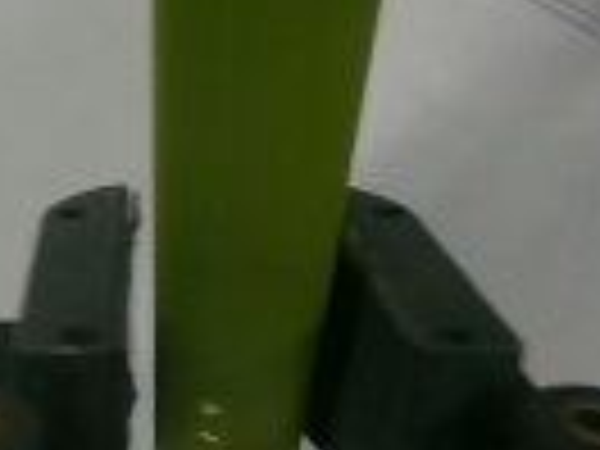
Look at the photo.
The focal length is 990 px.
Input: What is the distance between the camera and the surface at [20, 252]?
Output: 18.2 cm.
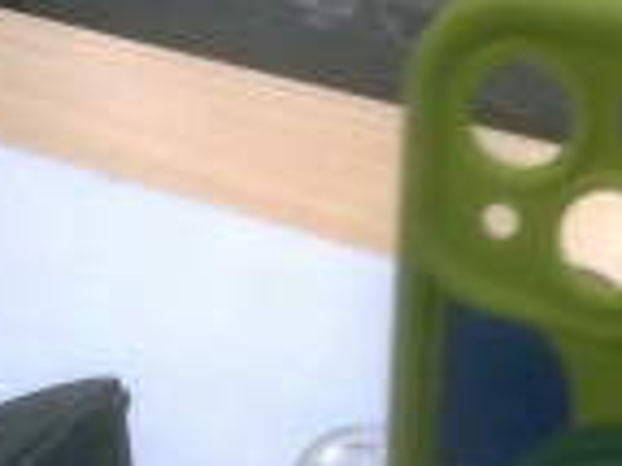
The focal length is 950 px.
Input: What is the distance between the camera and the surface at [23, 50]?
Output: 44.0 cm.
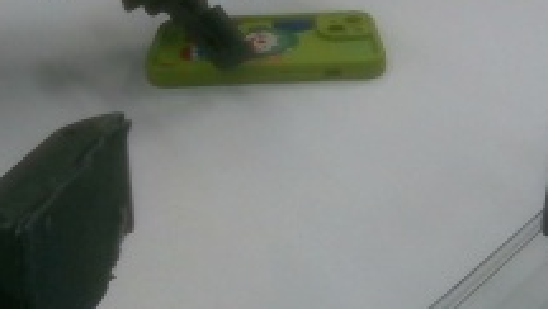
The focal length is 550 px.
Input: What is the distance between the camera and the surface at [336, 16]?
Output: 37.2 cm.
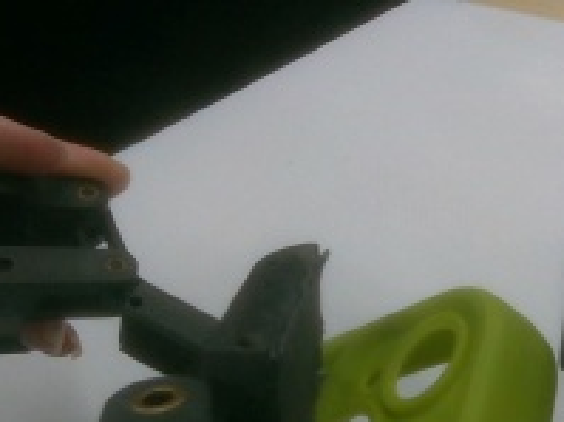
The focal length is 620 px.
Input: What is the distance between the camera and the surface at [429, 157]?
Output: 35.0 cm.
